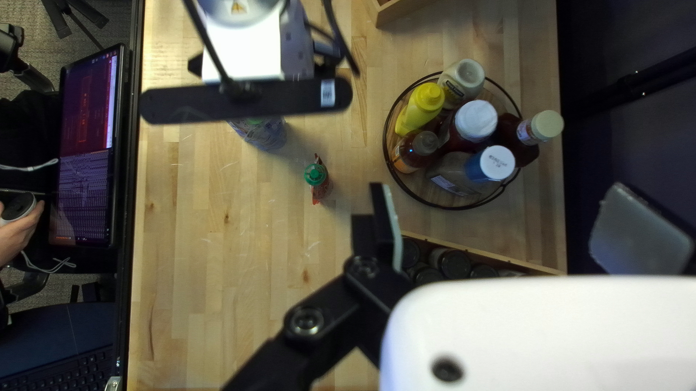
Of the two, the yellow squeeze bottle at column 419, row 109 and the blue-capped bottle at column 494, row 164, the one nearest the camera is the blue-capped bottle.
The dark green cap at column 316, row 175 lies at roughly 54.1cm from the camera.
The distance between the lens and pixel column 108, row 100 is 68.4cm.
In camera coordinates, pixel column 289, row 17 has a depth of 32.4cm.
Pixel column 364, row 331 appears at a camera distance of 11.6cm.
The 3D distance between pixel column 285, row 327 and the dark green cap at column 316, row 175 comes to 44.1cm.
